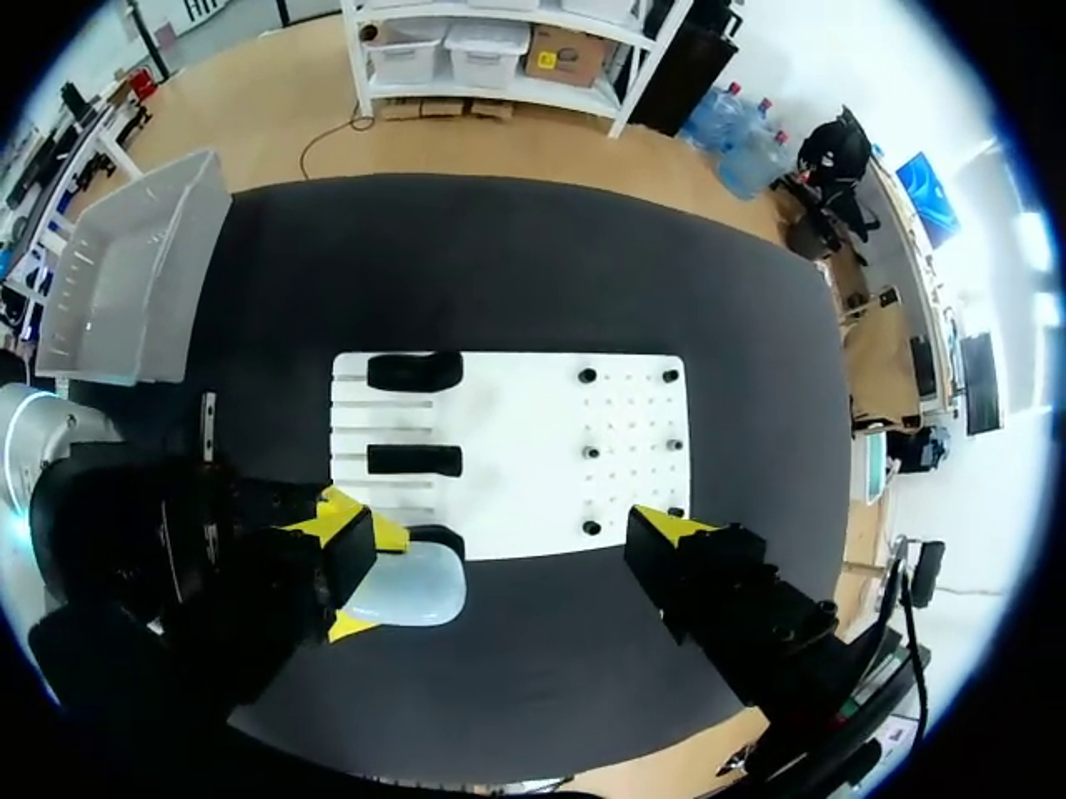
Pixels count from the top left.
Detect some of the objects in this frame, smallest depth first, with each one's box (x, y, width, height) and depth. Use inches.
white pegboard: [330, 353, 361, 208]; 10.4 in
white shelf: [370, 62, 250, 56]; 44.7 in
cardboard box: [470, 100, 43, 20]; 46.2 in

